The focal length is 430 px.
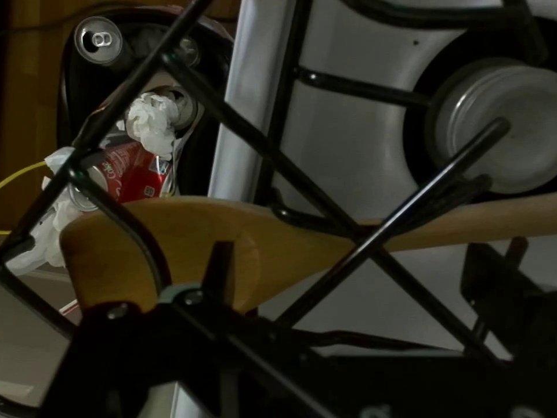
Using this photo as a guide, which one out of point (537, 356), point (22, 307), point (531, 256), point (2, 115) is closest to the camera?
point (537, 356)

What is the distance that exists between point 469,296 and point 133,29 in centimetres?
53.4

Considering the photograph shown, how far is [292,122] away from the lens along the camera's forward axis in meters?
0.206

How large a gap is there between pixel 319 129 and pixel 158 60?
89 mm

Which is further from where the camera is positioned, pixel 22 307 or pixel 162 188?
pixel 22 307

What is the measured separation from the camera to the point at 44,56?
1025 millimetres

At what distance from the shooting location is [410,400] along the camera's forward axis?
8.3cm

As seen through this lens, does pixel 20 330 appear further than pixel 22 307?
No

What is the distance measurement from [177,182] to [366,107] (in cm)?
32.5

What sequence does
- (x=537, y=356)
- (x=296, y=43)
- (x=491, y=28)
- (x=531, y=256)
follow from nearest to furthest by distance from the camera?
(x=537, y=356) < (x=491, y=28) < (x=296, y=43) < (x=531, y=256)

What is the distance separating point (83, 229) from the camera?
182 mm

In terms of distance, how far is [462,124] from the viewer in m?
0.204

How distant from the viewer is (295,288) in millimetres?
225

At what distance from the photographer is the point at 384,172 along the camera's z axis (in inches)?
8.81

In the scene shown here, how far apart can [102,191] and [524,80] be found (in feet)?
0.617

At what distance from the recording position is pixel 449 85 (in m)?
0.212

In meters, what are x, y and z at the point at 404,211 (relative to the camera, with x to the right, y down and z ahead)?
(0.047, 0.001, 0.159)

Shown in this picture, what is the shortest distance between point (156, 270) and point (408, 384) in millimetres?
111

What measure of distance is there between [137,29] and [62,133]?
16.5 centimetres

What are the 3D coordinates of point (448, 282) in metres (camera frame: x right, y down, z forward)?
(0.094, 0.041, 0.240)

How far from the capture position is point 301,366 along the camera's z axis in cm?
8.3

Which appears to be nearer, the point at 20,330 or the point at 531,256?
the point at 531,256

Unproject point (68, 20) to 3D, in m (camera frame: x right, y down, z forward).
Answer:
(-0.501, -0.451, 1.005)
